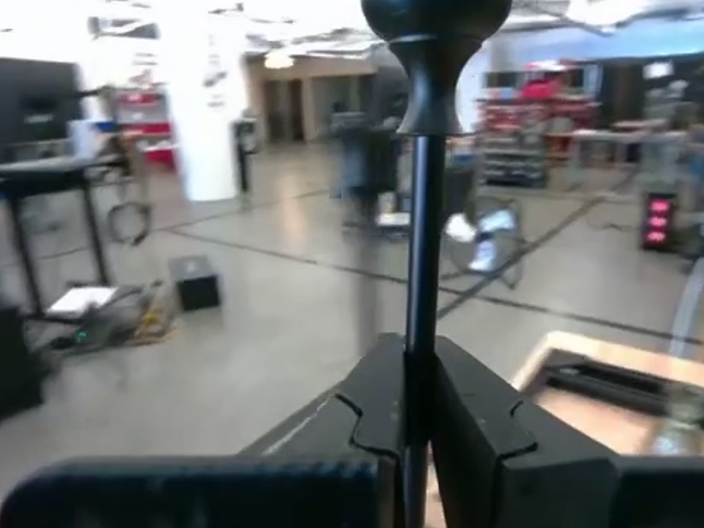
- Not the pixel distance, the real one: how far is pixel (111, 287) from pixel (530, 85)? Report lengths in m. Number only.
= 4.65
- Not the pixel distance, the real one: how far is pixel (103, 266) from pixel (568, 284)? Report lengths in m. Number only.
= 3.05
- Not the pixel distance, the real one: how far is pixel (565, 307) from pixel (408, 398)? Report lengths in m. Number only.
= 3.09
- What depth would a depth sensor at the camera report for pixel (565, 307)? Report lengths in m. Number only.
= 2.90
